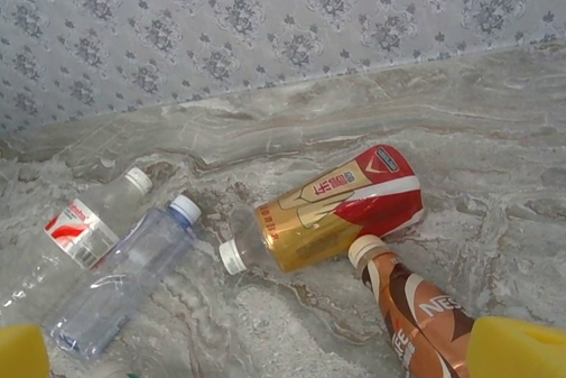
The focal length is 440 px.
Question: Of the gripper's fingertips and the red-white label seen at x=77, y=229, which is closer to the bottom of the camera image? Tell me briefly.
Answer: The gripper's fingertips are closer to the bottom edge than the red-white label seen at x=77, y=229.

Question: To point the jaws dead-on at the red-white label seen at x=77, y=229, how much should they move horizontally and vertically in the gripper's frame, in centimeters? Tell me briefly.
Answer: Move 18.3 centimeters to the left and 17.4 centimeters down.

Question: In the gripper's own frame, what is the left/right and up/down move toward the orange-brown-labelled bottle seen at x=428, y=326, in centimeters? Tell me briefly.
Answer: Move 11.6 centimeters to the right and 14.1 centimeters down.

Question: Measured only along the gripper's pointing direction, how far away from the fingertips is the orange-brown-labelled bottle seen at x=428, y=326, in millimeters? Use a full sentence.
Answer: The orange-brown-labelled bottle seen at x=428, y=326 lies ahead of the gripper tips, along the gripper axis, by 149 millimeters.

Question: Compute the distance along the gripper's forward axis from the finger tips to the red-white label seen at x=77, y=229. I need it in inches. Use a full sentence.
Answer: Only counting the approach direction, the red-white label seen at x=77, y=229 is forward of the fingertip plane by 12.7 inches.

